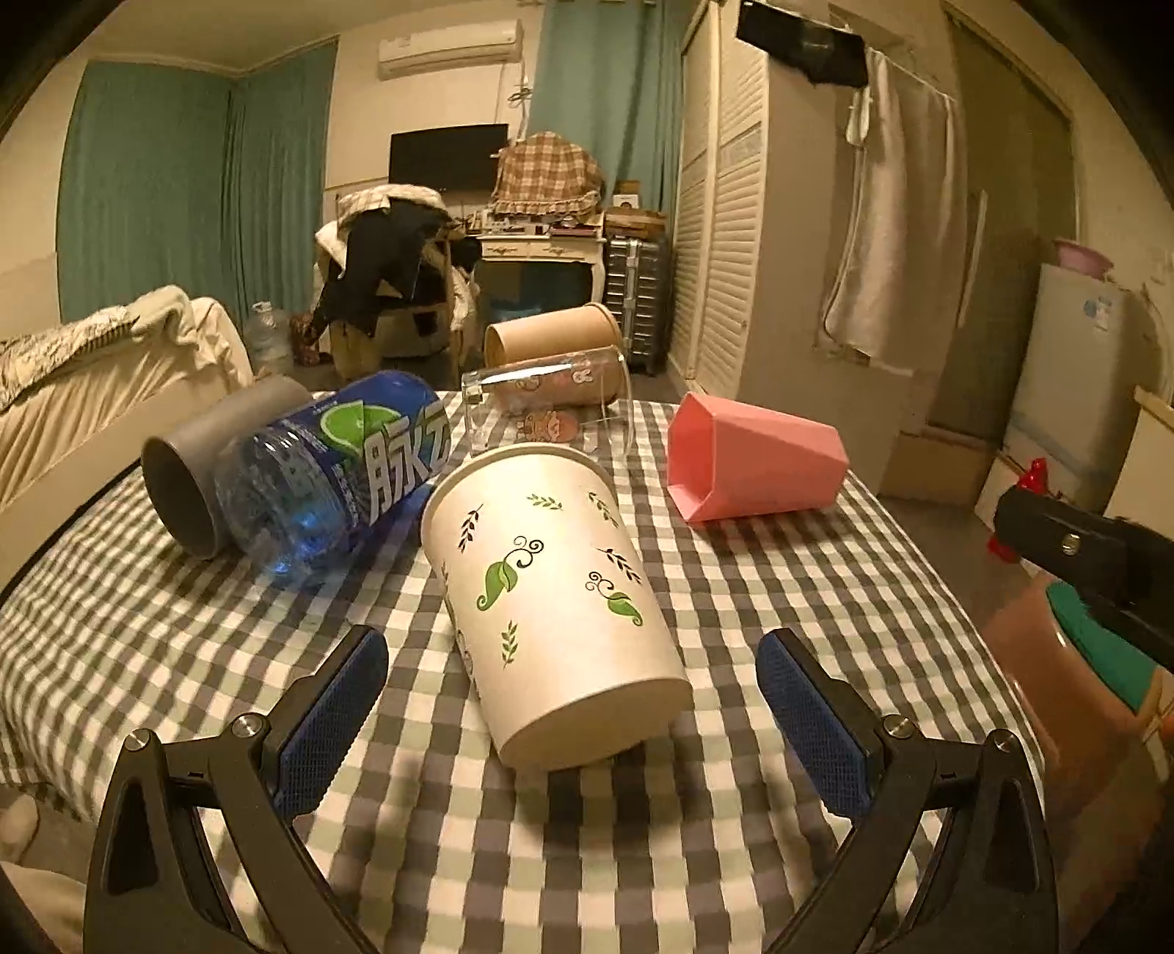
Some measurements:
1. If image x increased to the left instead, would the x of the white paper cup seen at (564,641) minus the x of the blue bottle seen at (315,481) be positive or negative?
negative
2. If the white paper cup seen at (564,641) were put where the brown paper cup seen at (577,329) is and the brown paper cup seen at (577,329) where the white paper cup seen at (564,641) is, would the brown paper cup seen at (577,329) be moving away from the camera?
no
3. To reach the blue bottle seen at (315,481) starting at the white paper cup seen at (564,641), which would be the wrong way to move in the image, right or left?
right
